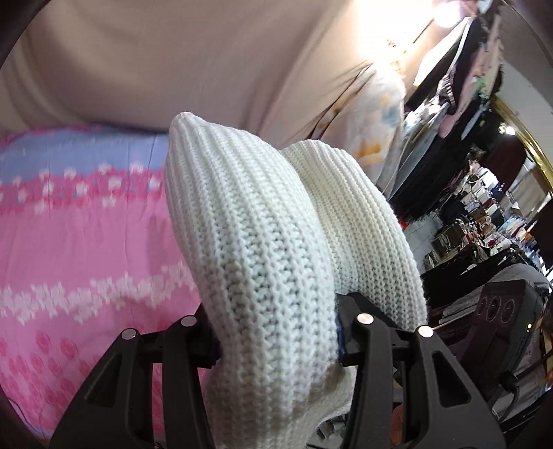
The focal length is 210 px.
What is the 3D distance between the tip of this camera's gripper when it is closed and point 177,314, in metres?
0.27

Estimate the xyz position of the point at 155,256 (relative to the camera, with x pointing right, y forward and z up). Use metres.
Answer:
(-0.227, 0.352, -0.060)

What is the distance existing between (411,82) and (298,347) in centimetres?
107.9

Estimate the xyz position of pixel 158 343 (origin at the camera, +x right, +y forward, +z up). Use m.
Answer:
(-0.048, 0.067, -0.049)

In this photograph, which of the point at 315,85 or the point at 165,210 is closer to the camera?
the point at 165,210

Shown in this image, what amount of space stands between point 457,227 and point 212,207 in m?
5.16

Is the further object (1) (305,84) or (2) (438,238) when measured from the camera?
(2) (438,238)

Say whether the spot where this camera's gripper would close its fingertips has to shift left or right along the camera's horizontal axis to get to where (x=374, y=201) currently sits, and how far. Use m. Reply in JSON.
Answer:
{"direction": "right", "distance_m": 0.059}

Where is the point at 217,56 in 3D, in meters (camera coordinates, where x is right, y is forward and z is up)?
(-0.148, 0.397, 0.428)

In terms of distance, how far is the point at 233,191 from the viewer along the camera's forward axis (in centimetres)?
8.4

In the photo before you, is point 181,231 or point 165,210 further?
point 165,210

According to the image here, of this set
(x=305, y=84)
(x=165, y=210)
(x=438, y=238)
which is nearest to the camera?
(x=165, y=210)

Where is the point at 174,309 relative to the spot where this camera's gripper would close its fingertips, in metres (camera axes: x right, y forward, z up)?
(-0.174, 0.184, -0.111)

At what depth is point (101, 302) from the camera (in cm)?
24.3

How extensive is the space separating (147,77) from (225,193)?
0.55m

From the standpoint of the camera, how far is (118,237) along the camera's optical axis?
0.33 meters

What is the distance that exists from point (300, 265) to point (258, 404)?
0.191 ft

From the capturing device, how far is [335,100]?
66.9 cm

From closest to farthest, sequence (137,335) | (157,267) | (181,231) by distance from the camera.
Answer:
(137,335)
(181,231)
(157,267)

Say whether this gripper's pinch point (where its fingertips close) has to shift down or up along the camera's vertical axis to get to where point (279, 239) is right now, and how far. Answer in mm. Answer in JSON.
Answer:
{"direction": "up", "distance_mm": 29}

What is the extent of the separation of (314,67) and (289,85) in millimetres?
106

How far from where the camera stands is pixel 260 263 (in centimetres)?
7.3

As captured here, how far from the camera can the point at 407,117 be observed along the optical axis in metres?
0.65

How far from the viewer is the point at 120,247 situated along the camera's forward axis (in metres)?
0.32

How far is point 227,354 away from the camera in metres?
0.07

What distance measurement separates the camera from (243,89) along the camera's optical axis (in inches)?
20.73

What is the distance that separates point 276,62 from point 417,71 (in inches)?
27.33
